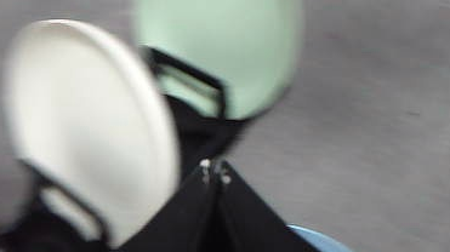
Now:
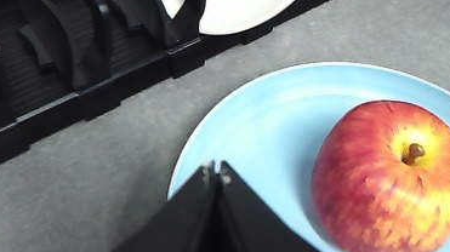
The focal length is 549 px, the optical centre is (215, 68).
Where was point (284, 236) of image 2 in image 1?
on the gripper
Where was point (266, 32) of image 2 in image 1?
hidden
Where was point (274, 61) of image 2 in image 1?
hidden
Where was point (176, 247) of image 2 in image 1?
on the gripper
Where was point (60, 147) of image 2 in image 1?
out of view
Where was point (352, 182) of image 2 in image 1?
out of view
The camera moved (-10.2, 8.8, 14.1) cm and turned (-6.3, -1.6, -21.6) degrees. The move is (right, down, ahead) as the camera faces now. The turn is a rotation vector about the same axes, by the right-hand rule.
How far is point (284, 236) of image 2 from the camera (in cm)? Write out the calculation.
In image 1: it moves with the camera, so can't triangulate
Estimated depth ~ 9.3 cm
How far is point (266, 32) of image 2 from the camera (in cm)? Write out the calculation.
In image 1: hidden, so can't triangulate
Estimated depth ~ 38.4 cm
